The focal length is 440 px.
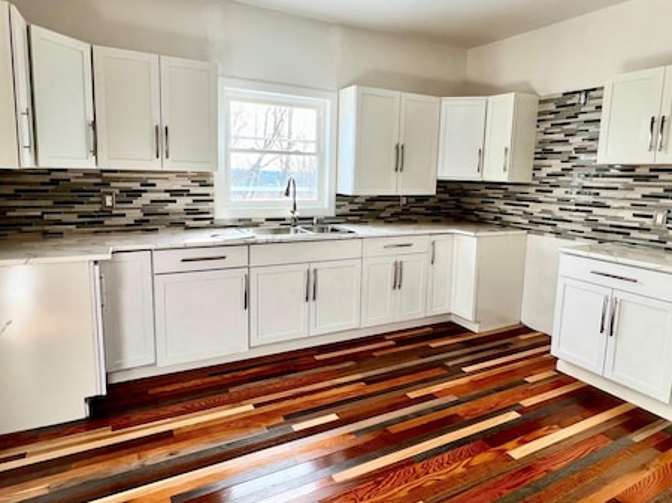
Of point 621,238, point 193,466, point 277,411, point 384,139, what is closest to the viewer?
point 193,466

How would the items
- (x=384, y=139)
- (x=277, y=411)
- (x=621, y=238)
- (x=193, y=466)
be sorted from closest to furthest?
1. (x=193, y=466)
2. (x=277, y=411)
3. (x=621, y=238)
4. (x=384, y=139)

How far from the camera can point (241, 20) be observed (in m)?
3.40

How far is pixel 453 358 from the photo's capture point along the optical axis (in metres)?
3.29

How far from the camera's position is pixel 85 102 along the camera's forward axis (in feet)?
8.93

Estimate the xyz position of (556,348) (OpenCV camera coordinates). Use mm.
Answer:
(1567, 682, 3058)

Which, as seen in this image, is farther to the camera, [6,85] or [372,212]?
[372,212]

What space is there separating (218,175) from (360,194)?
121 centimetres

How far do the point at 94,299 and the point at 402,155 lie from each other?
104 inches

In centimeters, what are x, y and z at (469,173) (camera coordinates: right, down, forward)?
(123, -72, 393)

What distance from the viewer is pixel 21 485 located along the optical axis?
2.03 m

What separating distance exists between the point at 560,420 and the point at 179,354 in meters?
2.37

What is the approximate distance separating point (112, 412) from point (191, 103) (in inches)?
79.3

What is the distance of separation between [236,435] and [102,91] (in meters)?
2.22

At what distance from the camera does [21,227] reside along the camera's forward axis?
2987 mm

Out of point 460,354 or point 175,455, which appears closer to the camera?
point 175,455

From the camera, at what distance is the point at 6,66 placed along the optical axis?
2146 millimetres

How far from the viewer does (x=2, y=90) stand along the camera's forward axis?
2.15 meters

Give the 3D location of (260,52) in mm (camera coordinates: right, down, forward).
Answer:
(-596, -1604, 3507)

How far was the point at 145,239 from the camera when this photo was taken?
9.65 ft

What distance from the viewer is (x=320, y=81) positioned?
377 cm

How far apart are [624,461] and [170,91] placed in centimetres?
342

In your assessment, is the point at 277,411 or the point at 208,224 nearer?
the point at 277,411
